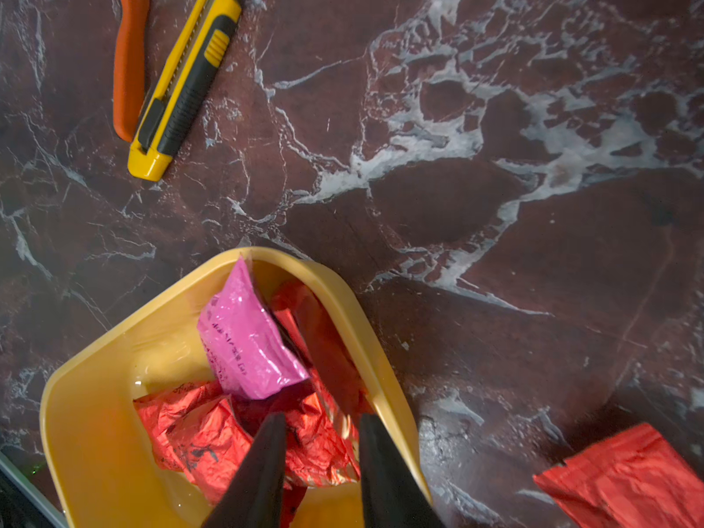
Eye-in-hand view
The picture puts the spot at pixel (394, 258) at a depth of eighteen centimetres.
Relative to the camera, the spot at pixel (10, 134) sits at a depth of twenty-seven centimetres.
A straight line from the spot at pixel (125, 39) to the spot at pixel (48, 160) would be sixteen centimetres long.
The spot at pixel (48, 160) is at a depth of twenty-six centimetres.
As far as I can tell, the spot at pixel (33, 392) is twenty-nine centimetres from the camera.
The camera depth at the spot at pixel (438, 174) is seventeen centimetres.
The camera depth at the spot at pixel (125, 39) is twenty centimetres.
The depth of the spot at pixel (9, 106) is twenty-seven centimetres.
